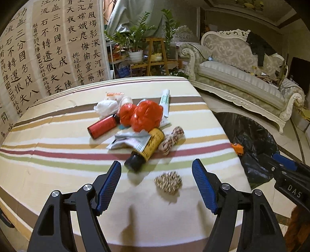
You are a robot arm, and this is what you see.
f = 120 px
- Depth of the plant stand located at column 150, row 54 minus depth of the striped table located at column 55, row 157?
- 92.3 cm
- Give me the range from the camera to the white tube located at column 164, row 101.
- 25.8 cm
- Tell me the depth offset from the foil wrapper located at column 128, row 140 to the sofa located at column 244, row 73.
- 93.5 cm
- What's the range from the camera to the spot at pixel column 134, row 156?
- 14.8 cm
